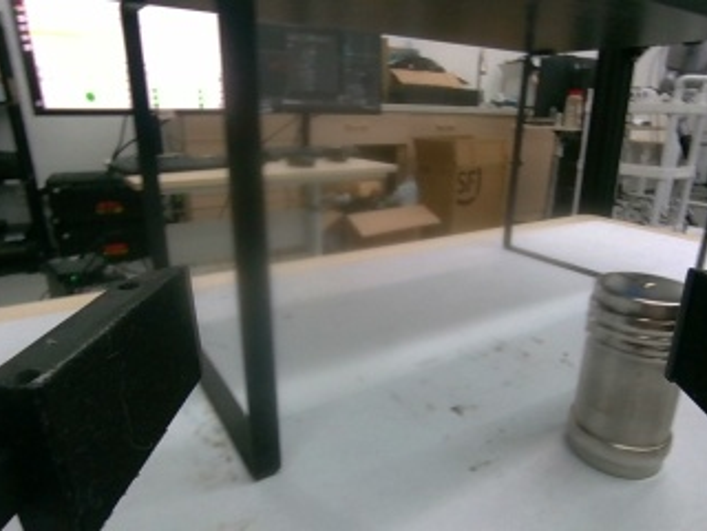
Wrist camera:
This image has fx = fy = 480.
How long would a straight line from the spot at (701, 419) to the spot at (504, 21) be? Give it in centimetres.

26.6cm

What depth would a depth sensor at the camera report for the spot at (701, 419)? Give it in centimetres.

23.0cm

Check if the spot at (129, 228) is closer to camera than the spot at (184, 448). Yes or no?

no

